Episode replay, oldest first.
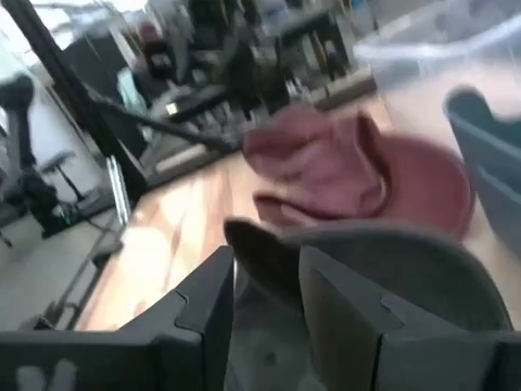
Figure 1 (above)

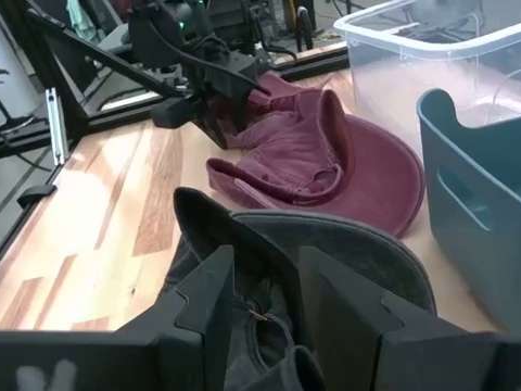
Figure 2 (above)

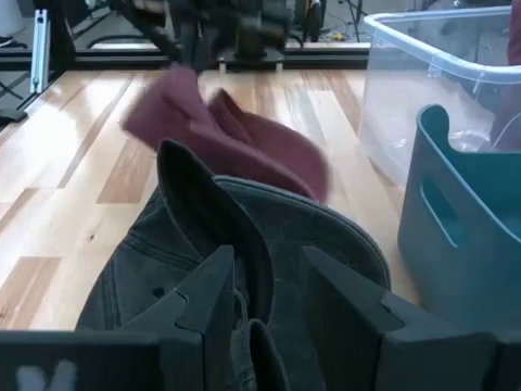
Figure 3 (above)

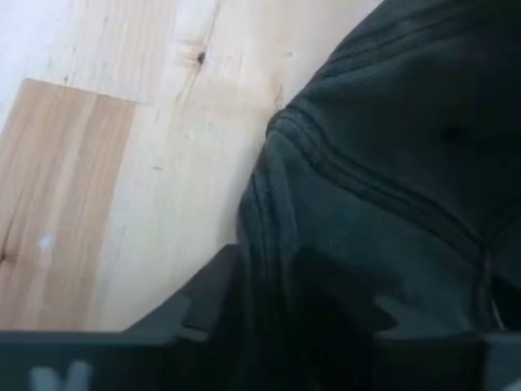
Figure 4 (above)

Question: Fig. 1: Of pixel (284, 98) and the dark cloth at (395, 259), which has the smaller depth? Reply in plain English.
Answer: The dark cloth at (395, 259) is nearer the lens.

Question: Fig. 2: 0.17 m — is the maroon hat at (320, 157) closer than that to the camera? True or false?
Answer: false

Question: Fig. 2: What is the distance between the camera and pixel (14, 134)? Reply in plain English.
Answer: Close to 0.723 m.

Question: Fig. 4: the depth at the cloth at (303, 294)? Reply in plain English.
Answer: Roughly 0.092 m.

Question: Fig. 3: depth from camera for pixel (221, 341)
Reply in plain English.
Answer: It's about 0.078 m away.

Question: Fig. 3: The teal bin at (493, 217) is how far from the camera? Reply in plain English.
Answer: 0.182 m, roughly.

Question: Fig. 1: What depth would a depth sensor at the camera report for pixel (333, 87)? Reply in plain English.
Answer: The camera is 0.791 m from pixel (333, 87).

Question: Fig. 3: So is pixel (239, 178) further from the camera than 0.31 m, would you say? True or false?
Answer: false

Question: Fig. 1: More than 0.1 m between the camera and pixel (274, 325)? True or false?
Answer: true

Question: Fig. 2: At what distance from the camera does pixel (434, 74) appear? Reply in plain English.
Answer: It's about 0.304 m away.

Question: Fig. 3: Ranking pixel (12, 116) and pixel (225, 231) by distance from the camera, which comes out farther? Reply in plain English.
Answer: I think pixel (12, 116).

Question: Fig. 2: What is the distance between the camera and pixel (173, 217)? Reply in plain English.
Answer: 0.420 m from the camera.

